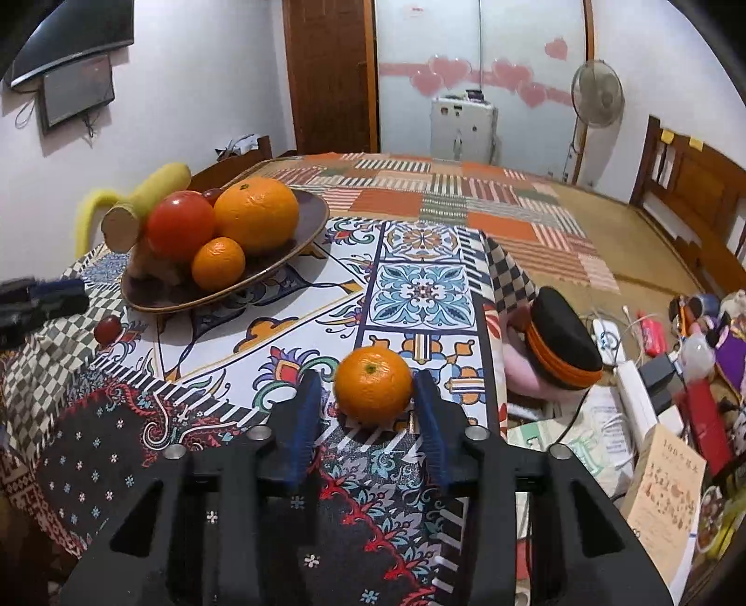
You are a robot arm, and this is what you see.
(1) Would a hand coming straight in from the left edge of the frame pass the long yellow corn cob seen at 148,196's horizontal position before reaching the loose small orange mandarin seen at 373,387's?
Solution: yes
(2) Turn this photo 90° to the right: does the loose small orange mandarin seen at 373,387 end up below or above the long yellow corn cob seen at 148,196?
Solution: below
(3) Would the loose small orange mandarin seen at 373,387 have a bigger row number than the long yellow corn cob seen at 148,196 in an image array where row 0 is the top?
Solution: yes
